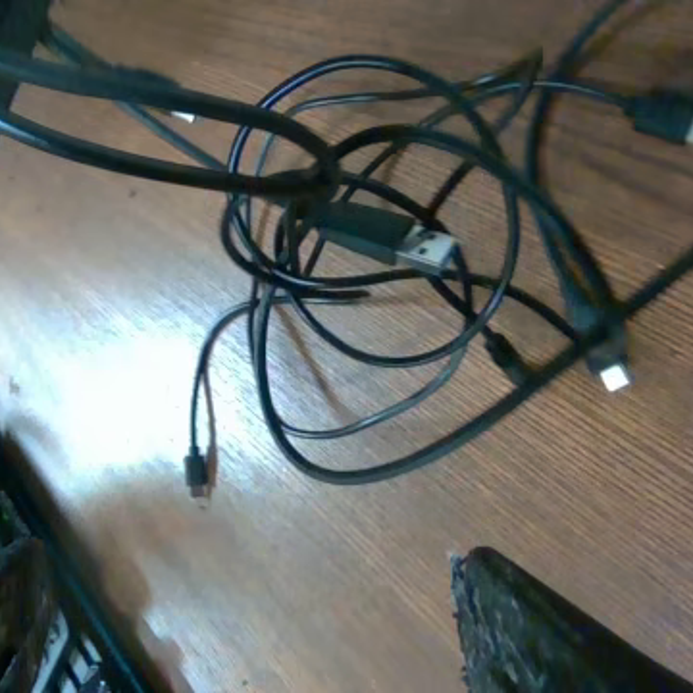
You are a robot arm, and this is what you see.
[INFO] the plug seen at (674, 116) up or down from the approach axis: up
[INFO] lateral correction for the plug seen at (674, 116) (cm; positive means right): +14
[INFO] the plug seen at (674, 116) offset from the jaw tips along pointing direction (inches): 6
